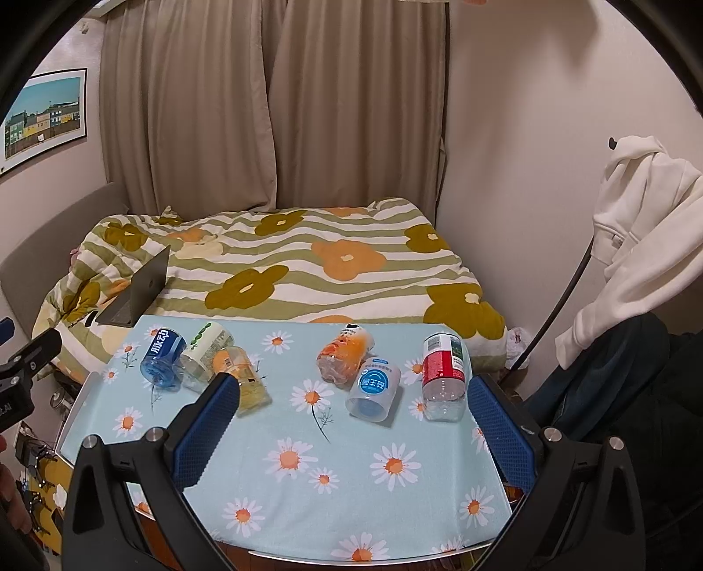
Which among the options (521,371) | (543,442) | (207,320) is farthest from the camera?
(521,371)

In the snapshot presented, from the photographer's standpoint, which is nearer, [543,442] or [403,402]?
[543,442]

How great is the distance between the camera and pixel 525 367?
2.649ft

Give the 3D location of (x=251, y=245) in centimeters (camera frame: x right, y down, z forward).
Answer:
(-46.2, -24.5, 115.1)

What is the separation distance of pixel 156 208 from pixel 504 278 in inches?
82.11

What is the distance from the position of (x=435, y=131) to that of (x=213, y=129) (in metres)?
1.280

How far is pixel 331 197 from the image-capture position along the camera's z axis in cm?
158.2

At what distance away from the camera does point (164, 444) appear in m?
0.059

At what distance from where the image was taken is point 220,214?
55.45 inches

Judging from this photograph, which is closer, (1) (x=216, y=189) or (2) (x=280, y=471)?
(2) (x=280, y=471)

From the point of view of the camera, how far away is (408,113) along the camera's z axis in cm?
128.9

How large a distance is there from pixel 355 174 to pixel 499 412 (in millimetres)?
1636

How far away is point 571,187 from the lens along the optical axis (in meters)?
0.536

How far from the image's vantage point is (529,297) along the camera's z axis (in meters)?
0.795

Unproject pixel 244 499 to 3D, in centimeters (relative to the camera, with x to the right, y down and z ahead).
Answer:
(-13.4, 24.9, 24.6)

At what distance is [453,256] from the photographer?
1032mm

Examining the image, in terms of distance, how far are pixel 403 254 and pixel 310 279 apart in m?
0.402

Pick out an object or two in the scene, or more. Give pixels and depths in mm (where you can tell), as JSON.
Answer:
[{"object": "red cup", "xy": [444, 377], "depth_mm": 343}, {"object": "orange cup", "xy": [345, 355], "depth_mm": 379}, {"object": "white-blue cup", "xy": [373, 388], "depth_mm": 328}, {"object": "white hoodie", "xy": [637, 229]}]
